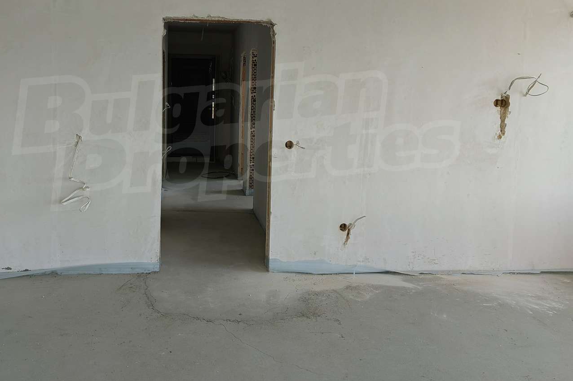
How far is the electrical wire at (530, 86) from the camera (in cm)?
447.0
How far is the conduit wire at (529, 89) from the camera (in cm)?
447.0
